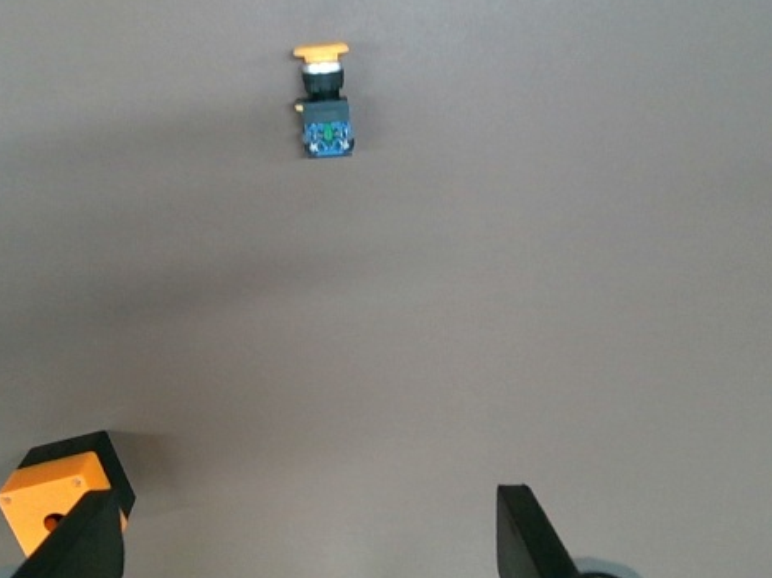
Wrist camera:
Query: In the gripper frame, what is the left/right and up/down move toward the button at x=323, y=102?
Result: left 0.006 meters, then up 0.141 meters
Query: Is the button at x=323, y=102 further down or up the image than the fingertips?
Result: up
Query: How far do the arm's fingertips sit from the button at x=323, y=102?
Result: 0.338 meters
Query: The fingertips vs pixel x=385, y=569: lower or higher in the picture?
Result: higher
